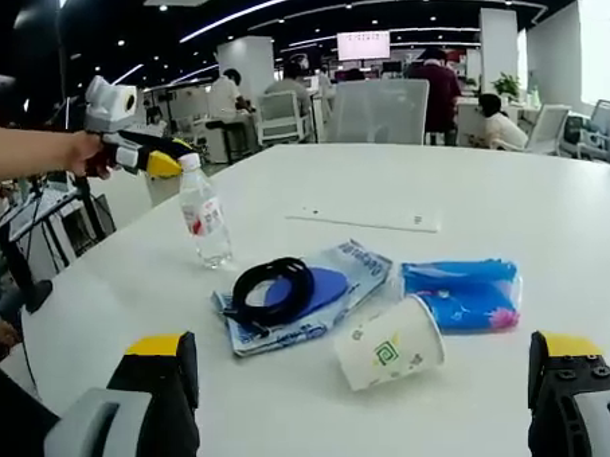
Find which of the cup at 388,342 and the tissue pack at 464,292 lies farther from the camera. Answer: The tissue pack.
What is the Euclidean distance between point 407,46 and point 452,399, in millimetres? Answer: Approx. 6650 millimetres.
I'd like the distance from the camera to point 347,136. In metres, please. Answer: Approx. 1.255 metres.
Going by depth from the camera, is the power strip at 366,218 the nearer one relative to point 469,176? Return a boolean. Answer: True
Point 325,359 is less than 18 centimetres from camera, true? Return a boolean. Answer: False
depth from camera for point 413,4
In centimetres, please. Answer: Approx. 404.5 centimetres.
